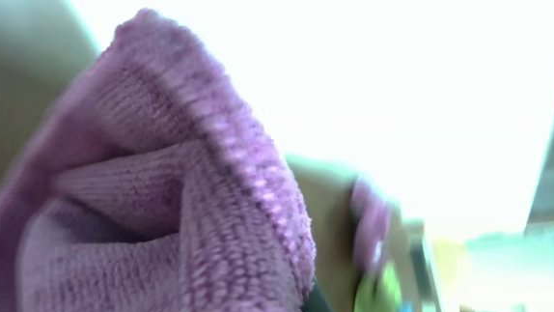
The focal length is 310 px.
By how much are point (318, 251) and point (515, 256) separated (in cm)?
267.3

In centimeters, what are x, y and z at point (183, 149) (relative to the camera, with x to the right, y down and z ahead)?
(-2.6, -0.2, 8.8)

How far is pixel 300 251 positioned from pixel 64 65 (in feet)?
0.818

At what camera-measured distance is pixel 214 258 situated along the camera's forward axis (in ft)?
0.222

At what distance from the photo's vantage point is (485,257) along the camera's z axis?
247.9 cm

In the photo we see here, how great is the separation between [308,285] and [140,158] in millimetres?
60

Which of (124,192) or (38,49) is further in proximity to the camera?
(38,49)

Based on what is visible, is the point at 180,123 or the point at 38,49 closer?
the point at 180,123

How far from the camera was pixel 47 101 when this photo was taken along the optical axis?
221 mm

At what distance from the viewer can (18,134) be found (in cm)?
20.2

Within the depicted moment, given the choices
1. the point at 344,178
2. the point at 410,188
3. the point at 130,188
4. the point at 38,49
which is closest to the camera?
the point at 130,188

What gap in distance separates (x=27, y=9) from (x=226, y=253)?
26.2 cm

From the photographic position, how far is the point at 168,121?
88 millimetres

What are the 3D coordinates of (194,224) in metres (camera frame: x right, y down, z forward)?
(-0.020, 0.016, 0.075)

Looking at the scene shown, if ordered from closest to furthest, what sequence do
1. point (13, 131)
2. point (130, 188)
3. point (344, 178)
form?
point (130, 188) → point (13, 131) → point (344, 178)

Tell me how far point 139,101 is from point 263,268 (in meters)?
0.057

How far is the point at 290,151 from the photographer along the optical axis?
495 mm

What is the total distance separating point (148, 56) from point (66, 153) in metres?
0.052

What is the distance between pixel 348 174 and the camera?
26.68 inches

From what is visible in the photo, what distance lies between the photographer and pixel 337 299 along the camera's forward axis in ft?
1.638

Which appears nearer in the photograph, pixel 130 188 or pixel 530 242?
pixel 130 188

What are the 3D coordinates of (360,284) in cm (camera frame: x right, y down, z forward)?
(15.1, 23.2, 56.3)

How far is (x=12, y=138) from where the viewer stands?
0.651 ft
